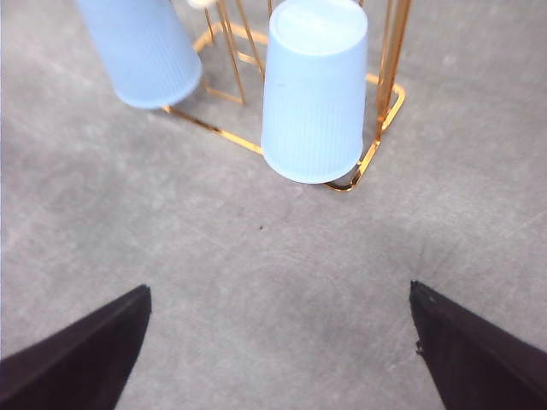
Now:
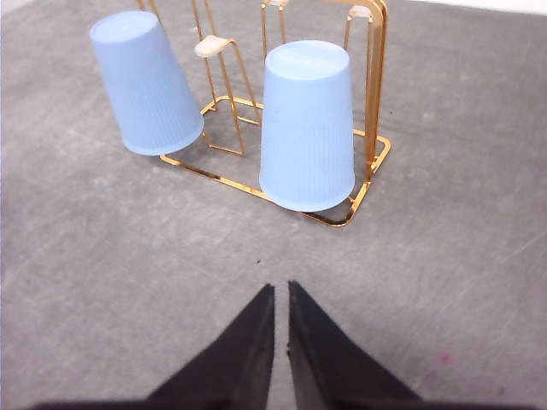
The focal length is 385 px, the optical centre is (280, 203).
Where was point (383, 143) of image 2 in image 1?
[397, 94]
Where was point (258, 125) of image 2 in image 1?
[259, 67]
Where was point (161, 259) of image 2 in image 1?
[163, 221]
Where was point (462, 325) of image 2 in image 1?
[460, 301]
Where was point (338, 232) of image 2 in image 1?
[343, 198]
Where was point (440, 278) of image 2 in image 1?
[443, 252]
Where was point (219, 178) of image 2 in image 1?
[219, 130]
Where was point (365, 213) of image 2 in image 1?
[372, 177]
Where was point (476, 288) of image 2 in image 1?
[478, 263]
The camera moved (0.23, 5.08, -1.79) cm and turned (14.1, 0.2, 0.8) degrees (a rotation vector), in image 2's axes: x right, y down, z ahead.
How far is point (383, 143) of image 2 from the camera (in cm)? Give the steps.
In image 1: (397, 94)
Lens distortion: small
With the camera's turn undone = (397, 94) rotated by (-14.1, -0.2, -0.8) degrees = (390, 190)
Shift in y = 190 - 143 = 47 px
Pixels from centre = 190 - 203 = -13 px
Depth = (focal length * move down - pixels from centre * move ahead) / shift = (385 * 5.08 - (-13) * (-1.79)) / 47 = (1955.8 - 23.27) / 47 = 1932.53 / 47 = 41.1 cm
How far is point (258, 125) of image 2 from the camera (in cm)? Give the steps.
In image 1: (259, 67)
Lens distortion: small
With the camera's turn undone = (259, 67) rotated by (-14.1, -0.2, -0.8) degrees = (258, 167)
Shift in y = 167 - 125 = 42 px
Pixels from centre = 167 - 203 = -36 px
Depth = (focal length * move down - pixels from centre * move ahead) / shift = (385 * 5.08 - (-36) * (-1.79)) / 42 = (1955.8 - 64.44) / 42 = 1891.36 / 42 = 45.0 cm
